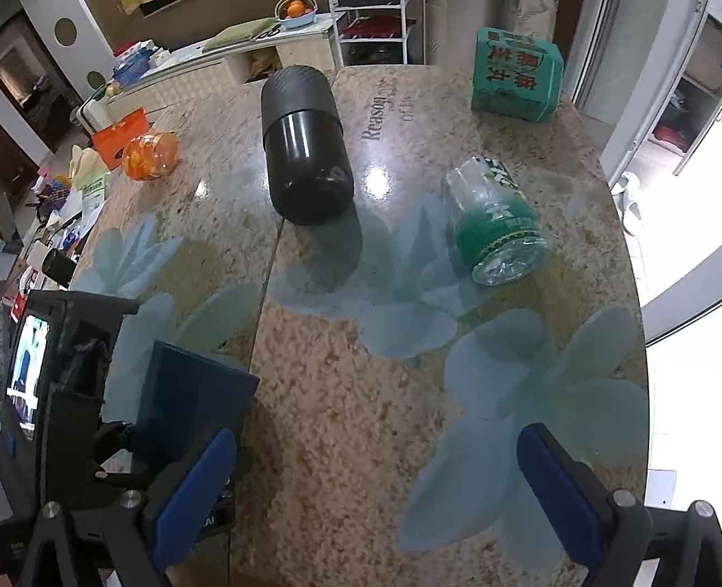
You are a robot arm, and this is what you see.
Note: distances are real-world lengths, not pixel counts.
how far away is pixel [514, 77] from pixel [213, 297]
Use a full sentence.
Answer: As the crow flies, pixel [213, 297] to pixel [514, 77] is 35.5 cm.
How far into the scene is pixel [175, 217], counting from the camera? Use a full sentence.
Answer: The z-distance from the camera to pixel [175, 217] is 32.8 cm.
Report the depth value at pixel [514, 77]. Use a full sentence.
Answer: The distance from the camera to pixel [514, 77] is 26.0 cm.
